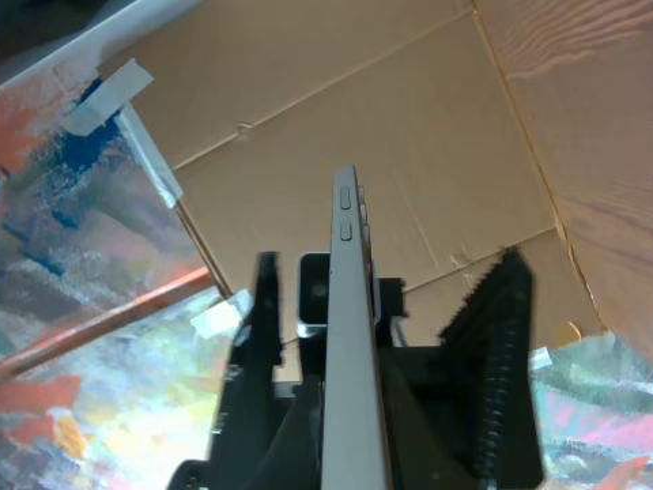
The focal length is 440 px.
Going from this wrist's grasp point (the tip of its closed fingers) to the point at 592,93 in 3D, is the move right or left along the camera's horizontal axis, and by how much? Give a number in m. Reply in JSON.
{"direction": "right", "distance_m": 0.270}

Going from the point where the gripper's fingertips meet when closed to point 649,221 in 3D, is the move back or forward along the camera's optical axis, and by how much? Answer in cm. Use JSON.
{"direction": "forward", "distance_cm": 34.8}

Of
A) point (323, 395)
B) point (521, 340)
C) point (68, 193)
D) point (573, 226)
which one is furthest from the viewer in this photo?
point (68, 193)

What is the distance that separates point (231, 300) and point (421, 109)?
19.05 inches

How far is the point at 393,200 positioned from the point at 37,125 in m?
0.66

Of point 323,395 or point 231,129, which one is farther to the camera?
point 231,129

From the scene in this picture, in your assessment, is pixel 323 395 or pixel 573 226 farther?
pixel 573 226

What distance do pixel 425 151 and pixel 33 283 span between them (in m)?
0.80

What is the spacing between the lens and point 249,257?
81.6 cm

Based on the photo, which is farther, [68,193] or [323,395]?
[68,193]

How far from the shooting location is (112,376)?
0.93 m

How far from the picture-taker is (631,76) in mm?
364

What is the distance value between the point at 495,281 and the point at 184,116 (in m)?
0.73

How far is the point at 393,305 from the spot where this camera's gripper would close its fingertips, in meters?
0.13

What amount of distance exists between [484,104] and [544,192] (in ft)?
0.59

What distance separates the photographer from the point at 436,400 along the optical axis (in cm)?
17.9

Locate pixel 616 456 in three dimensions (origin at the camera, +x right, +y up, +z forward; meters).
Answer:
(0.573, -0.417, 0.850)

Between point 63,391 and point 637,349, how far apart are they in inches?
42.66

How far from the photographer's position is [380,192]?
75.9 centimetres

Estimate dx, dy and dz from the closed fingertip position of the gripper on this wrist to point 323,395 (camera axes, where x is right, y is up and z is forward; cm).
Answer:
(-0.3, 0.7, -1.4)

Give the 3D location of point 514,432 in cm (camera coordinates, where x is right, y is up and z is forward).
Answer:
(5.6, -5.6, 13.0)

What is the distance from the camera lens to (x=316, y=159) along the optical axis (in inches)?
29.74

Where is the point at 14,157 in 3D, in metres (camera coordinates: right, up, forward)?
(-0.579, 0.163, 0.825)

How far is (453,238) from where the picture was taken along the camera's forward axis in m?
0.77

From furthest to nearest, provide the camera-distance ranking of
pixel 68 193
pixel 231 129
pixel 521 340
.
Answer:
pixel 68 193, pixel 231 129, pixel 521 340

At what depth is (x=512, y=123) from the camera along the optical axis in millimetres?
706

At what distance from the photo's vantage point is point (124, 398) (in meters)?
0.94
